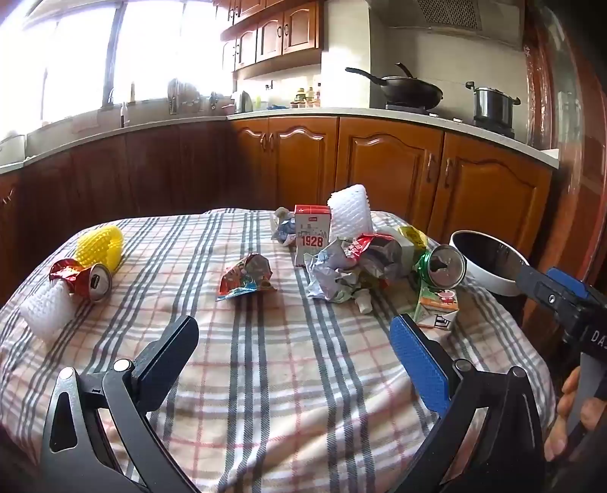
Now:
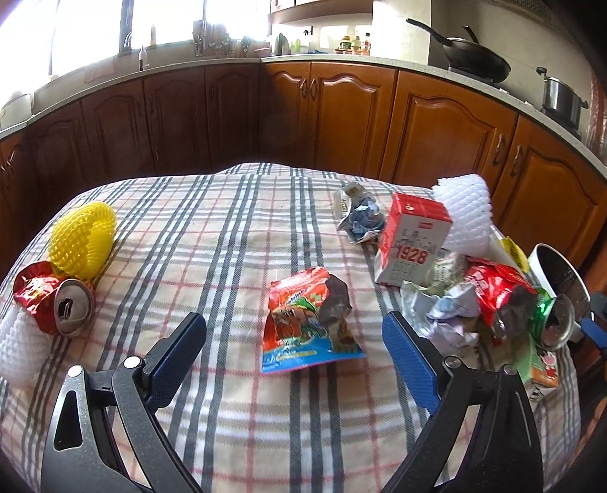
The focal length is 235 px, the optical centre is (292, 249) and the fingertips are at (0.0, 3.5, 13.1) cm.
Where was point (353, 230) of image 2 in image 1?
[280, 237]
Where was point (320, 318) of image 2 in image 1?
[247, 270]
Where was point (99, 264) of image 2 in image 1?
[113, 265]
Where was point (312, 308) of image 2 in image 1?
[242, 265]
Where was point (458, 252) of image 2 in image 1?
[350, 237]
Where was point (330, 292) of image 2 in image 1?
[252, 257]
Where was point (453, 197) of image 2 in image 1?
[341, 202]
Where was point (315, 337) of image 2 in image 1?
[247, 284]
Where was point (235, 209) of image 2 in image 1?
[205, 234]
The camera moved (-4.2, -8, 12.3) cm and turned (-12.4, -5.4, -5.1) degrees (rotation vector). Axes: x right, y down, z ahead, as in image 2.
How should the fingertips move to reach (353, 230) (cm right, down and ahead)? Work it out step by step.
In image 1: (280, 237)
Lens distortion: small
Corrected for the turn = (280, 237) rotated by (12.4, 5.4, 5.1) degrees = (306, 185)
Disparity in x = 306 − 353 = -47 px
Pixels from centre = 306 − 292 = 14 px
Depth = (focal length × move right − pixels from centre × move ahead) / disparity = (235 × (-4.2) − 14 × 12.3) / (-47) = (-987 − 172.2) / (-47) = -1159.2 / (-47) = 24.7 cm
Right of the camera = (x − centre x) × depth / focal length = (353 − 292) × 24.7 / 235 = 6.4 cm
Down from the camera = (y − centre y) × depth / focal length = (230 − 249) × 24.7 / 235 = -2.0 cm
From the fingertips = (right, down, depth) − fingertips = (6.4, -2.0, 24.7) − (0.0, 3.5, 13.1) = (6.4, -5.5, 11.6) cm
Would the fingertips close on that exact spot? no
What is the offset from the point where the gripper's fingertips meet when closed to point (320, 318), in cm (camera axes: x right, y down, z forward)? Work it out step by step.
In image 1: (247, 270)
Lens distortion: small
Corrected for the turn = (247, 270) rotated by (12.4, 5.4, 5.1) degrees = (270, 216)
Disparity in y = 216 − 318 = -102 px
Pixels from centre = 216 − 249 = -33 px
Depth = (focal length × move down − pixels from centre × move ahead) / disparity = (235 × (-8) − (-33) × 12.3) / (-102) = (-1880 − (-405.9)) / (-102) = -1474.1 / (-102) = 14.5 cm
Right of the camera ≈ 1.8 cm
Down from the camera ≈ 4.4 cm
From the fingertips = (right, down, depth) − fingertips = (1.8, 4.4, 14.5) − (0.0, 3.5, 13.1) = (1.8, 0.9, 1.4) cm
Would the fingertips close on that exact spot? maybe
